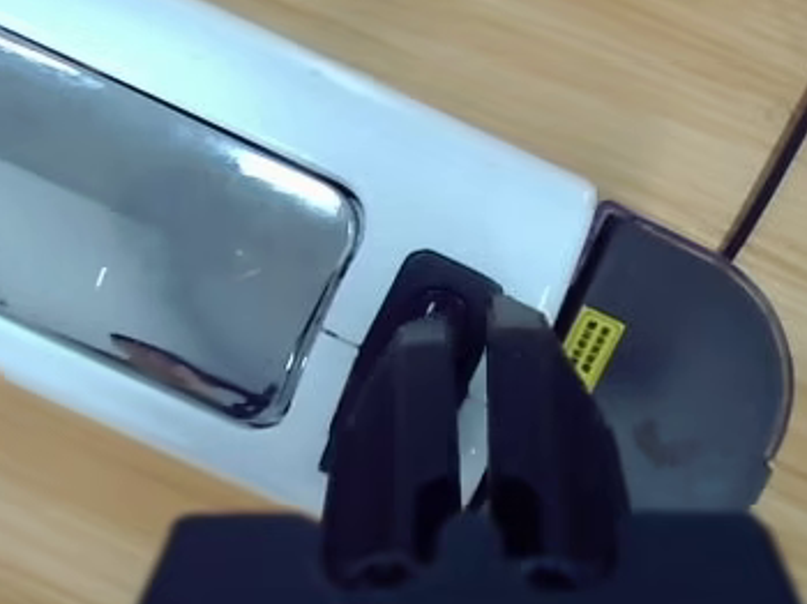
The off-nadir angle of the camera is 8°.
